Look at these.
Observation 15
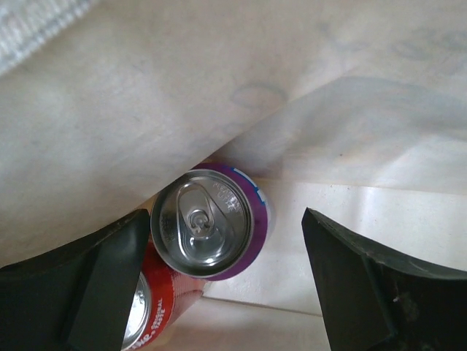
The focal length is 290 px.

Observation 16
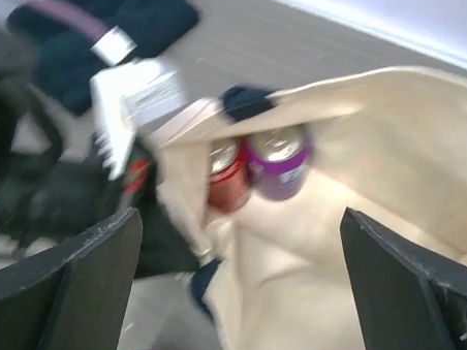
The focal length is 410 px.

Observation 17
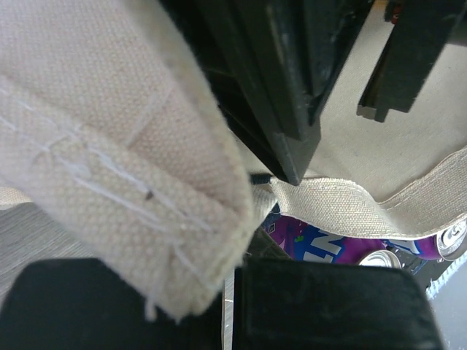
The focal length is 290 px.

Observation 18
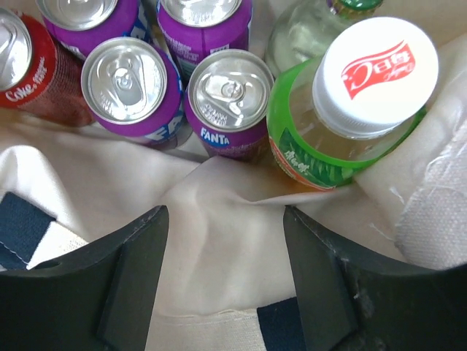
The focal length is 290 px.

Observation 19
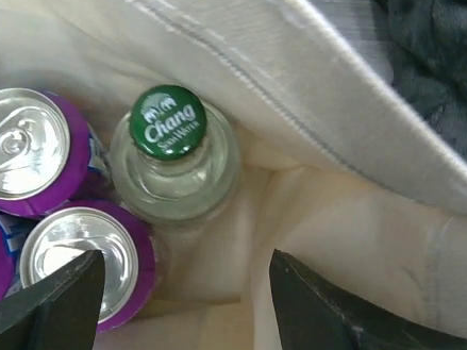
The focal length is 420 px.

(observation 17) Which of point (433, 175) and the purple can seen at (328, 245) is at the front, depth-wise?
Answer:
Point (433, 175).
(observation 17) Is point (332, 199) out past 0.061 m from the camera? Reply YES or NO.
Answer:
YES.
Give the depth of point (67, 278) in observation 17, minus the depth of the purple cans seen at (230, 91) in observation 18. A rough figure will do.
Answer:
-0.14 m.
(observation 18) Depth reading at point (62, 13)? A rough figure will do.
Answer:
0.17 m.
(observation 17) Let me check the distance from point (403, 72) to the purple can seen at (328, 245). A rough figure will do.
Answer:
0.16 m.
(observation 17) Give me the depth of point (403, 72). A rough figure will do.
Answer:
0.07 m.
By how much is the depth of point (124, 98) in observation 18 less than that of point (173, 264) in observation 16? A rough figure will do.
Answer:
0.16 m.
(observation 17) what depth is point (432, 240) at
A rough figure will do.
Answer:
0.22 m.
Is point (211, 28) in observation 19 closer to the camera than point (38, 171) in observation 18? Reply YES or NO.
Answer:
YES.
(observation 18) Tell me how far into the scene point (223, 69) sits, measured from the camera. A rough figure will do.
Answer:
0.18 m.
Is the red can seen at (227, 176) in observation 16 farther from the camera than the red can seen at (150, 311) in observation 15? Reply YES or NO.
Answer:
YES.
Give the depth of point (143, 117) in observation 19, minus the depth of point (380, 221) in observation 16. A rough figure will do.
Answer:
-0.32 m.
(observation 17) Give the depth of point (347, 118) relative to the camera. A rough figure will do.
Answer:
0.18 m.
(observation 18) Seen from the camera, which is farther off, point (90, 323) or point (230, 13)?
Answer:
Point (230, 13).
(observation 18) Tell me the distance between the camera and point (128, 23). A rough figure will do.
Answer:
0.18 m.
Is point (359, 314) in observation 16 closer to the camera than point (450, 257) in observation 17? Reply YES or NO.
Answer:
YES.
